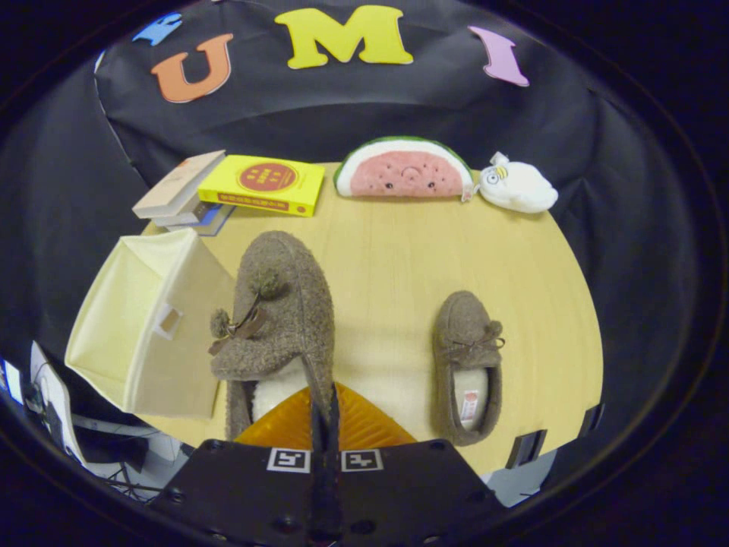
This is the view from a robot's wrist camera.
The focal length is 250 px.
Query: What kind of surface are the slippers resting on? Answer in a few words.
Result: A light wooden tabletop
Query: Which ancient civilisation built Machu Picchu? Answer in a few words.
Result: The Inca civilisation
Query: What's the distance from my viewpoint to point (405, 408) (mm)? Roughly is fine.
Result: 262 millimetres
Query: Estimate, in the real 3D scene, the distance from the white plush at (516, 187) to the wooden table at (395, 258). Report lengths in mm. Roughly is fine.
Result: 359 millimetres
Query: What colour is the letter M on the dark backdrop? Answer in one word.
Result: Yellow
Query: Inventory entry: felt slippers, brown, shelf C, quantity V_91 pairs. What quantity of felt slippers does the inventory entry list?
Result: The entry lists V_91 pairs of felt slippers.
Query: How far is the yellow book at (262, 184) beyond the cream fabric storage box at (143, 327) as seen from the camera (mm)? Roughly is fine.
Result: 311 millimetres
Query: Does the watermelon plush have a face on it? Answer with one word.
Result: Yes
